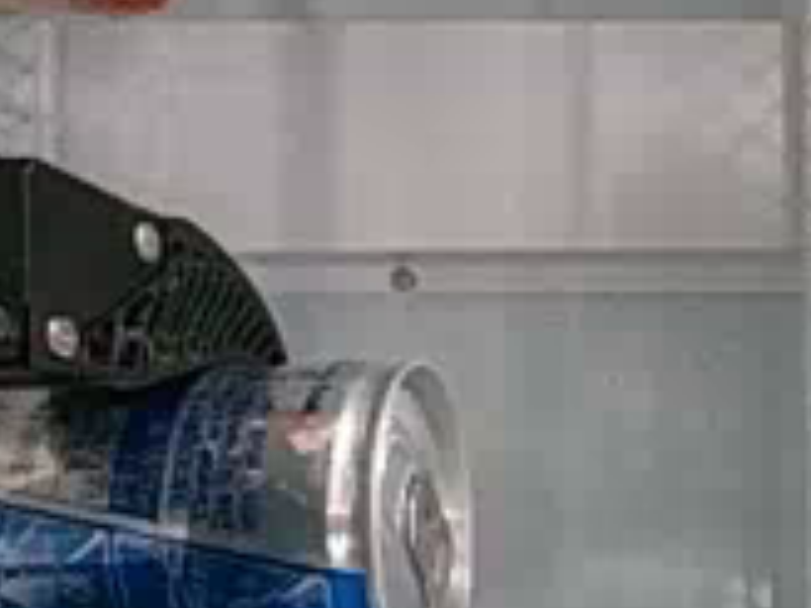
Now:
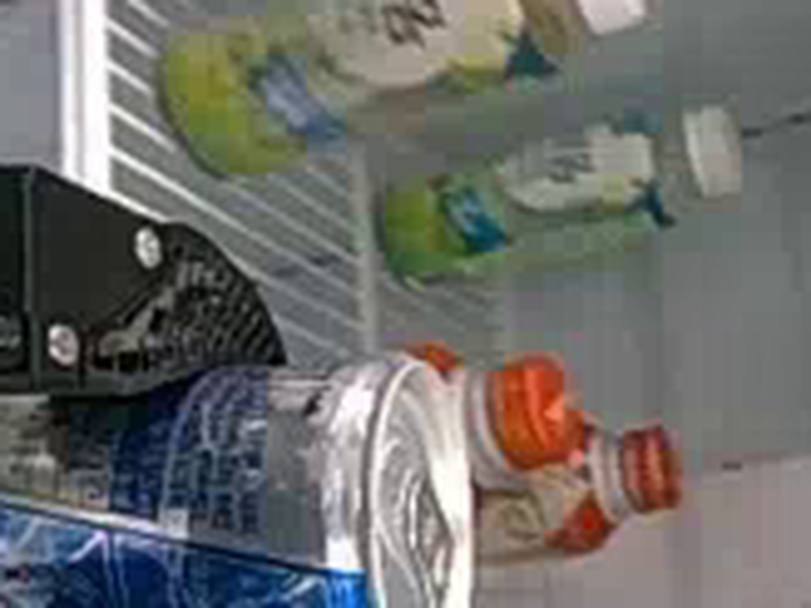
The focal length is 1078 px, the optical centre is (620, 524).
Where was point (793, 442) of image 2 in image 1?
[503, 5]
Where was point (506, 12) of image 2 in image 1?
out of view
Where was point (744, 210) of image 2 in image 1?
out of view
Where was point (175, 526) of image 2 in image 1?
moved
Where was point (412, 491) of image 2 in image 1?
moved
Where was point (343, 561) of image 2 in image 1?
moved
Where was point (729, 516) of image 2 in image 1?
[388, 94]
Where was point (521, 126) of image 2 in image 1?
out of view
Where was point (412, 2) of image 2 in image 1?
out of view
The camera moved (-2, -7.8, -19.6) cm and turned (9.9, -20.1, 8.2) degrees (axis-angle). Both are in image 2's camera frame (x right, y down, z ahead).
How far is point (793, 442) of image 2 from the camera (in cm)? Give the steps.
In image 1: (503, 5)
Lens distortion: small
Without the rotation = (503, 5) rotated by (-9.9, 20.1, -8.2) degrees = (824, 209)
Disparity in y = 209 − 442 = -233 px
Pixels from centre = 209 − 524 = -315 px
Depth = (focal length × move down − pixels from centre × move ahead) ÷ disparity = (1078 × (-7.8) − (-315) × (-19.6)) ÷ (-233) = (-8408.4 − 6174) ÷ (-233) = -14582.4 ÷ (-233) = 62.6 cm
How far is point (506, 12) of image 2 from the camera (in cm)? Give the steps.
In image 1: out of view, so can't triangulate
Depth by eye ≈ 35.5 cm
